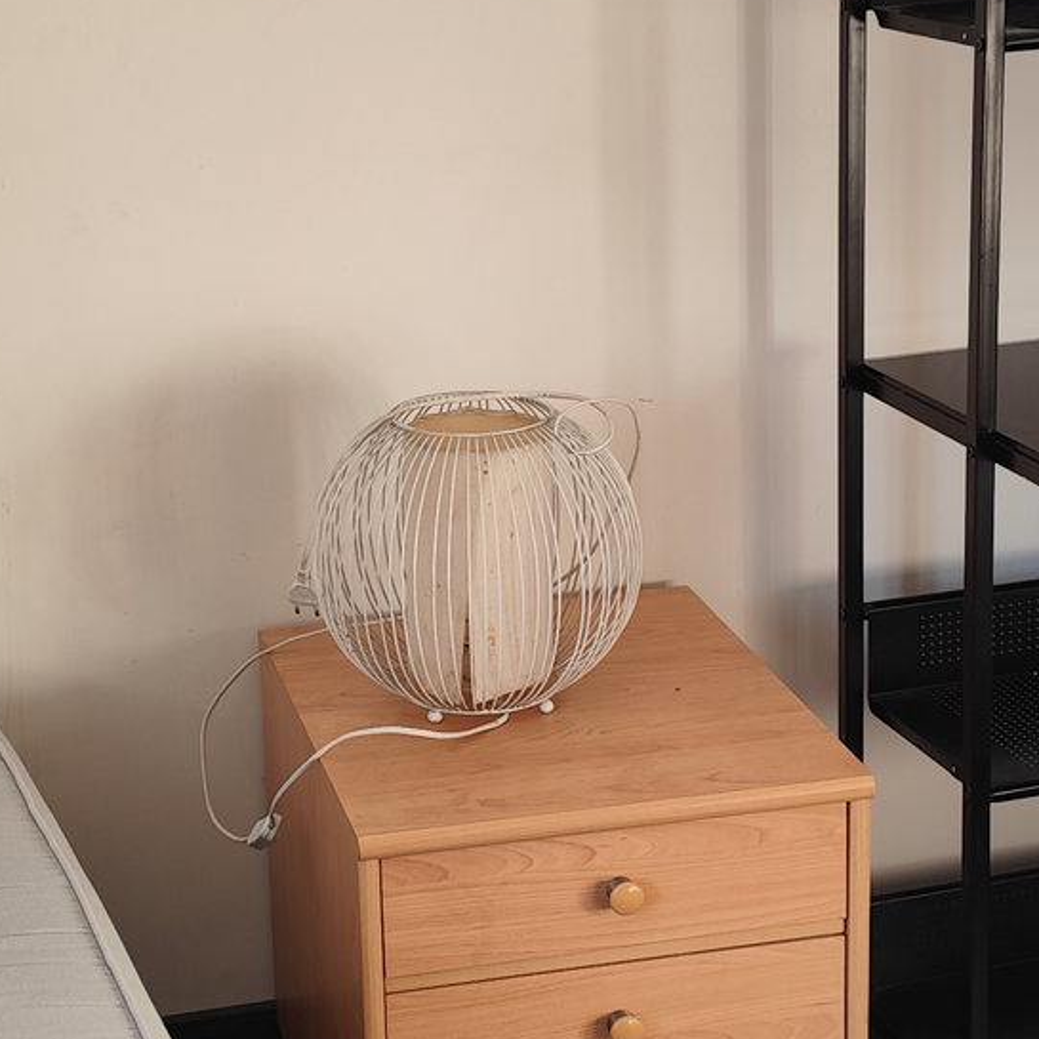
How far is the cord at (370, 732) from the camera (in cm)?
258.9
